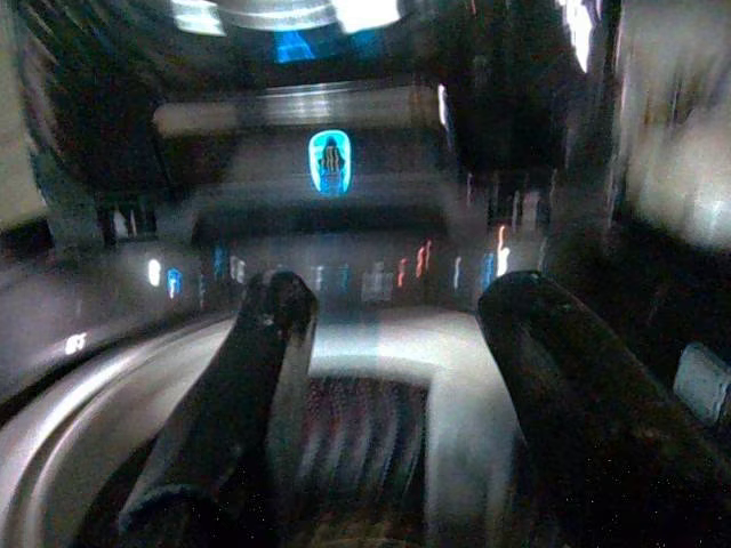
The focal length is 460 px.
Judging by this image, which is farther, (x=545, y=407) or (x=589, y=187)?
(x=589, y=187)

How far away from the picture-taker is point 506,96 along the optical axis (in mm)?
343

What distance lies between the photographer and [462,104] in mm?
352

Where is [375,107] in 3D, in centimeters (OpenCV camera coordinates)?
(0.7, -12.7, 36.5)

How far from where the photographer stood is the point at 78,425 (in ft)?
1.237

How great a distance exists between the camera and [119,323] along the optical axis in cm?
42.8

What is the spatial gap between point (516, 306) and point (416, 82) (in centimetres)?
30.3

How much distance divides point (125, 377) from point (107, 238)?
0.129 meters

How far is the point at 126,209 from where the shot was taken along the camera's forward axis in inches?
16.23

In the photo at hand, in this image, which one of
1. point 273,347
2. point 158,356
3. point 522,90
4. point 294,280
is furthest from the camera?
point 158,356

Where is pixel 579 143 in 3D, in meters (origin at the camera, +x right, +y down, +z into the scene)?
(0.163, -0.096, 0.351)

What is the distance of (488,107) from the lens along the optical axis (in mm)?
349

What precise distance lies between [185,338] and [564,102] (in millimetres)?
392

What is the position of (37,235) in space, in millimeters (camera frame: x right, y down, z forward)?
(-292, -29, 410)

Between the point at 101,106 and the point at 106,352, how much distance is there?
0.214 meters

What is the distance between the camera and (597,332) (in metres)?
0.074

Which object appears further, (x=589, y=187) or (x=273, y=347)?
(x=589, y=187)

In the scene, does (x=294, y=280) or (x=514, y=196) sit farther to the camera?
(x=514, y=196)

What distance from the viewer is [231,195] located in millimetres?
408

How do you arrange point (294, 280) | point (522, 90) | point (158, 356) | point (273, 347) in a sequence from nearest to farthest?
point (273, 347) → point (294, 280) → point (522, 90) → point (158, 356)

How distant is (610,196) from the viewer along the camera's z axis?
14.34 inches

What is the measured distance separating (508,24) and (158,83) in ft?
0.893

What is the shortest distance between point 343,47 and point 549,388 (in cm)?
33.2
